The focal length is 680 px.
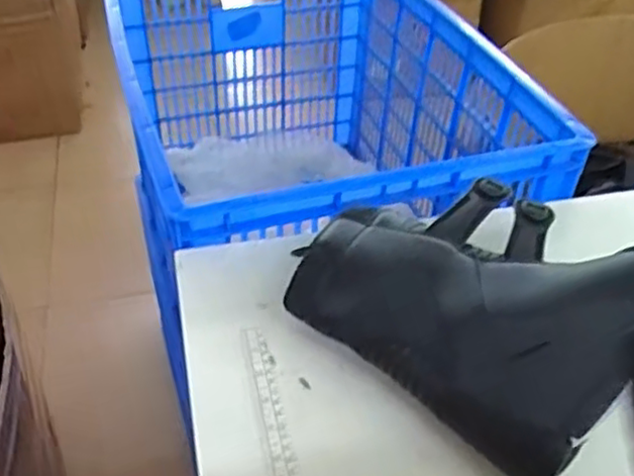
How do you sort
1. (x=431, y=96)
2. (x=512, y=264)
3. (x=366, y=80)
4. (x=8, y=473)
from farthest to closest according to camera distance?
1. (x=366, y=80)
2. (x=431, y=96)
3. (x=8, y=473)
4. (x=512, y=264)

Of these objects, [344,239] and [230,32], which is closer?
[344,239]

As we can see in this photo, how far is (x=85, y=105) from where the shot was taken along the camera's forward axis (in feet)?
7.782

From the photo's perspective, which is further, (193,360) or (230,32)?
(230,32)

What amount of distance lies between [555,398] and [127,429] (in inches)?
60.36

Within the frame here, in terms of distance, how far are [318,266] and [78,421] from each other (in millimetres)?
1436

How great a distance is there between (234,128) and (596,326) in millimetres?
1040

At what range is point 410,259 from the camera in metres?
0.576

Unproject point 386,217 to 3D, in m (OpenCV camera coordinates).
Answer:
(0.062, -0.018, 0.610)

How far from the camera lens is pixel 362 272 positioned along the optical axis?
1.858 ft

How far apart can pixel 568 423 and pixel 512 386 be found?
0.148 ft

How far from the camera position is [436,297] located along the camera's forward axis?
54.5cm

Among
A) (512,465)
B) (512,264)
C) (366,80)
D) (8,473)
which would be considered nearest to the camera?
(512,465)

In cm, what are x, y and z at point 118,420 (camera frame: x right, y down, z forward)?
(-52.3, 48.2, 178.3)

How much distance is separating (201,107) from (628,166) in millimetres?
814

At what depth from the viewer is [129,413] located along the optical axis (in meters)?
1.797

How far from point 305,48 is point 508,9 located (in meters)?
1.361

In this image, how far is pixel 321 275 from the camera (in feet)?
1.823

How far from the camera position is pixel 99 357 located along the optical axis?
5.898 ft

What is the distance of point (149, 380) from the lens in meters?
1.807

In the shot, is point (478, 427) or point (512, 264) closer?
point (478, 427)

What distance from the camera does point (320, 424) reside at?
52.9 cm

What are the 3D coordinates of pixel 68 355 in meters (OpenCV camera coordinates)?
(-0.658, 0.310, 1.786)
